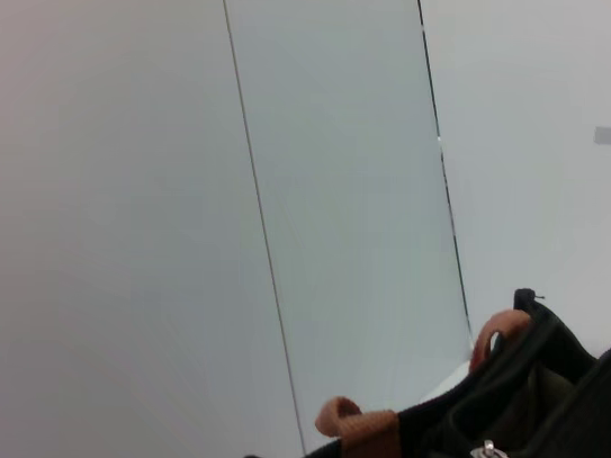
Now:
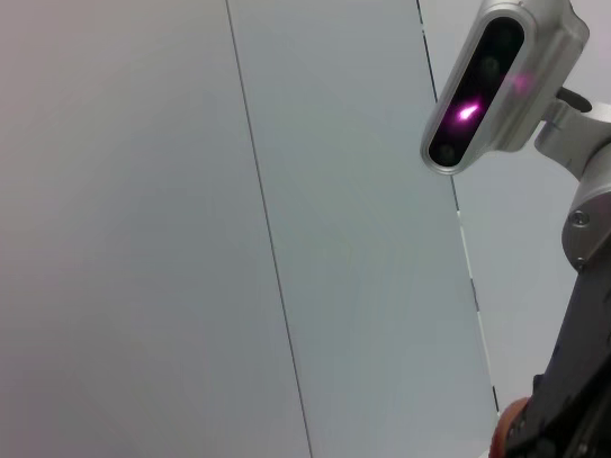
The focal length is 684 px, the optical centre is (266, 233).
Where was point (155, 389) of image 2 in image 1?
[132, 304]
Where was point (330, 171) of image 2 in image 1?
[311, 86]
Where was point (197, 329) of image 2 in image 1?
[174, 244]
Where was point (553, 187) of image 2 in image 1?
[534, 108]
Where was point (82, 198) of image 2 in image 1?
[52, 104]
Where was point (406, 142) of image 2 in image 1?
[389, 58]
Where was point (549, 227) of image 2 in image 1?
[528, 149]
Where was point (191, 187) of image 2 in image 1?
[168, 97]
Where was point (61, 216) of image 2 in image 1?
[30, 123]
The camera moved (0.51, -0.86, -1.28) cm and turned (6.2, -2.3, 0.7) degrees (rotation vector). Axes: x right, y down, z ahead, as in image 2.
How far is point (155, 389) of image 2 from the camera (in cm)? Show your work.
Same point in image 1: (132, 304)
Lens distortion: small
Without the rotation = (132, 304) rotated by (-6.2, 2.3, -0.7) degrees = (160, 381)
Disparity in y = 381 - 389 = -8 px, too small to triangulate
Depth: about 46.9 cm
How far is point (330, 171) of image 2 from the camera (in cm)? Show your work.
Same point in image 1: (311, 86)
Lens distortion: small
Without the rotation = (311, 86) rotated by (-6.2, 2.3, -0.7) degrees = (336, 161)
Disparity in y = 161 - 171 = -10 px
Pixels from centre = 161 - 233 = -72 px
Depth = (focal length * move down - pixels from centre * move ahead) / disparity = (684 * (-0.86) - (-72) * (-1.28)) / (-10) = (-588.24 - 92.16) / (-10) = -680.4 / (-10) = 68.0 cm
